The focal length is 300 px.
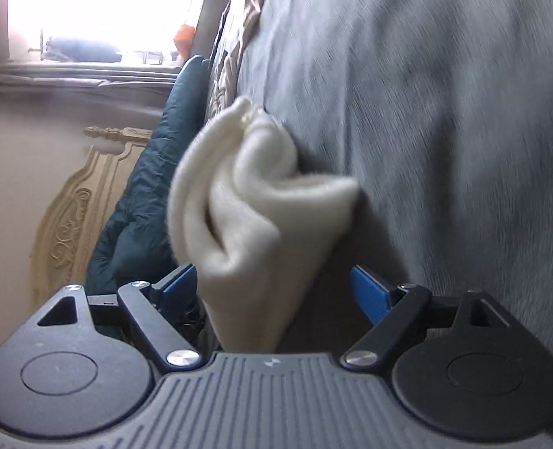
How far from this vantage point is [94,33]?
1.904m

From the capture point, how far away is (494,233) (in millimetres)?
94

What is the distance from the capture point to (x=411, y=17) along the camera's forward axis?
0.429ft

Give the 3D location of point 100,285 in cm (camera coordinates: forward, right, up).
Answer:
(106.8, -71.0, -26.1)

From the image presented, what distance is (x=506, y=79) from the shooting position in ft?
0.272

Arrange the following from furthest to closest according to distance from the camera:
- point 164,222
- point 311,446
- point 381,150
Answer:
point 164,222 > point 381,150 > point 311,446

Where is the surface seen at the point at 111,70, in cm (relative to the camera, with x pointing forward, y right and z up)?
(187.0, -128.9, 117.5)

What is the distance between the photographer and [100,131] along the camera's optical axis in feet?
5.947

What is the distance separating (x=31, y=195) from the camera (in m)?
1.434

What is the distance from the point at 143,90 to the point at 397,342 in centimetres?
236.8

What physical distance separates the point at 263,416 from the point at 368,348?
0.031 meters

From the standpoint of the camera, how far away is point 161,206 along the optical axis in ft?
3.431

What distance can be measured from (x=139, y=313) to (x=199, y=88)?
4.820 ft

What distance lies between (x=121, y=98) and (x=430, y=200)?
8.014 feet

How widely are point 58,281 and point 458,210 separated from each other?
1.647m

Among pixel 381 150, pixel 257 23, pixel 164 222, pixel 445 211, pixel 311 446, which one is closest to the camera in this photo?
pixel 311 446

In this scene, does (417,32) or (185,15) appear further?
(185,15)

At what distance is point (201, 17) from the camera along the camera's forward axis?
173.2 cm

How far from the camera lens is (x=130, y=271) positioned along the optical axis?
95.5 centimetres

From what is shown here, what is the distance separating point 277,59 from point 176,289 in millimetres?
375

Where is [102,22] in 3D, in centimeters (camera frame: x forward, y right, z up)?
(191.7, -156.8, 177.5)

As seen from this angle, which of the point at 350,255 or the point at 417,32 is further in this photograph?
the point at 350,255

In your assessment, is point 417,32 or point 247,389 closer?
point 247,389
